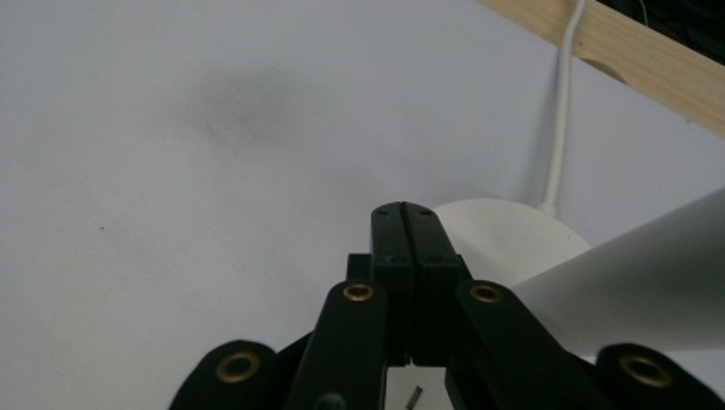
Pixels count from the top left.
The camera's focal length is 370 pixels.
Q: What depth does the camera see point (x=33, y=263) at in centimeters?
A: About 15.7cm.
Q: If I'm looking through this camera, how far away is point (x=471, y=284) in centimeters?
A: 7.3cm or so.
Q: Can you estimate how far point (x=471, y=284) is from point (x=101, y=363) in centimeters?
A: Somewhere around 14.8cm.
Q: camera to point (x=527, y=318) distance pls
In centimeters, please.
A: Maybe 6.2cm.
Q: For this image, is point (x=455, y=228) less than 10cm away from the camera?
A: No
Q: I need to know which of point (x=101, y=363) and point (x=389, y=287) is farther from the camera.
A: Point (x=101, y=363).
